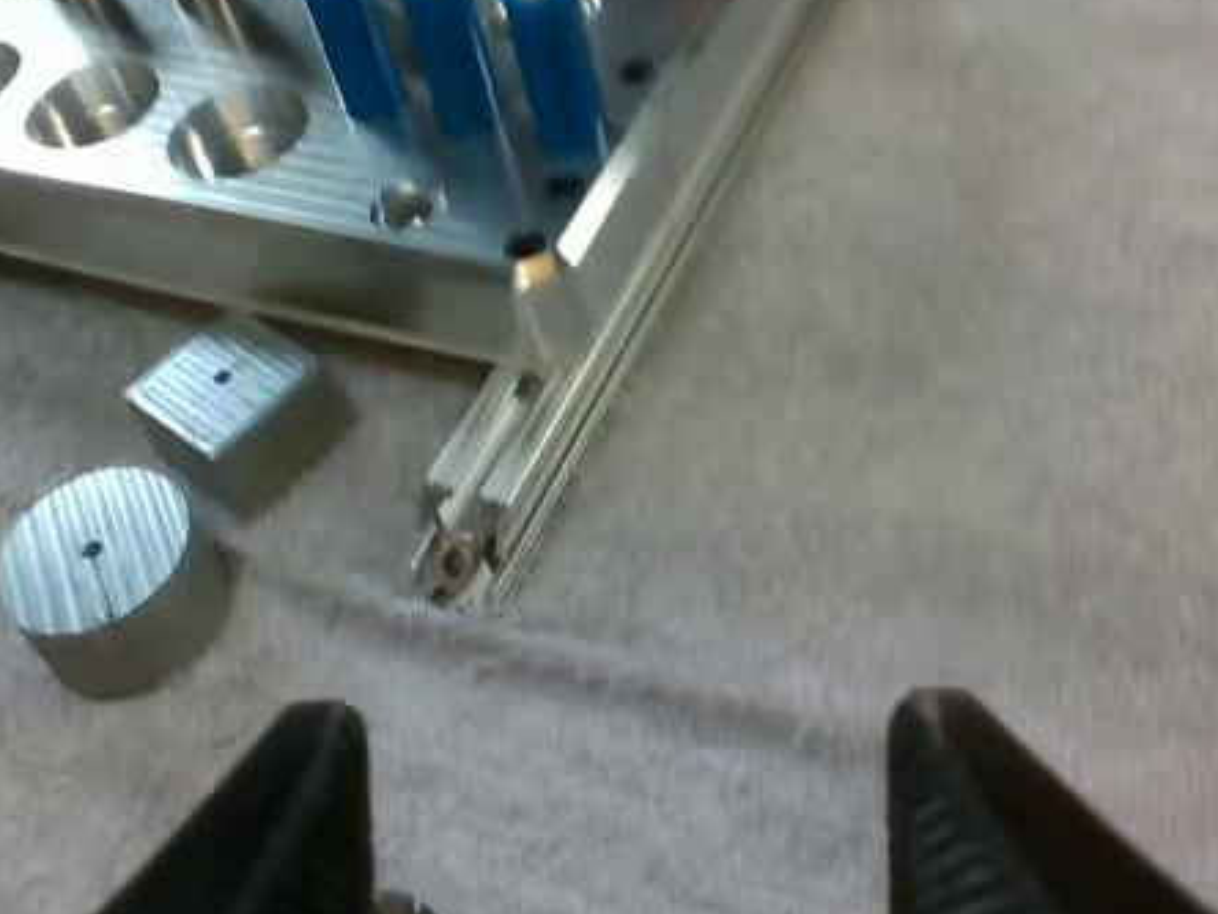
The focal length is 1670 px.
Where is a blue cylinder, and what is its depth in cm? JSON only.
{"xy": [541, 1], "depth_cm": 39.8}
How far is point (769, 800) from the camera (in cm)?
35.9
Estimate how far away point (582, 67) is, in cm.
41.6
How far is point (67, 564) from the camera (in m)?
0.41
